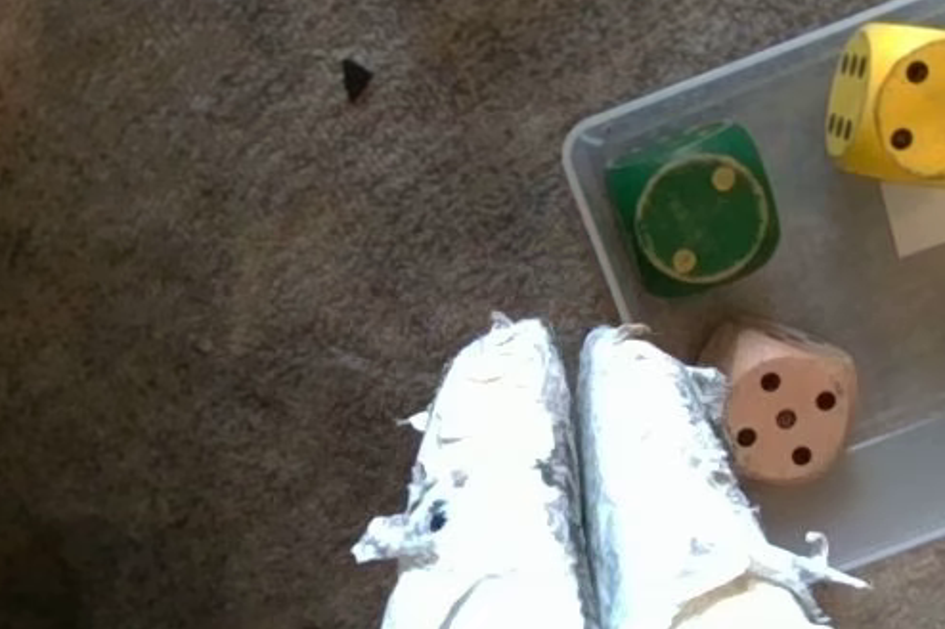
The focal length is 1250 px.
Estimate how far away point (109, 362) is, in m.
0.51
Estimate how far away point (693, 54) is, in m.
0.46
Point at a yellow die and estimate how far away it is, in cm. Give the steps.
Pixel: (921, 121)
Opposite edges: (912, 182), (935, 28)
Span in pixels = sqrt((935 - 912)^2 + (182 - 28)^2) = 156 px
Physical span ≈ 4.9 cm
Depth = focal length * physical span / span in pixels = 1250 * 4.9 / 156 = 39.3 cm
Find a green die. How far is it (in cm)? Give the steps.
Pixel: (691, 188)
Opposite edges: (671, 138), (724, 284)
Span in pixels = sqrt((724 - 671)^2 + (284 - 138)^2) = 155 px
Physical span ≈ 5.3 cm
Depth = focal length * physical span / span in pixels = 1250 * 5.3 / 155 = 42.7 cm
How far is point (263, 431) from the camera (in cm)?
51.5
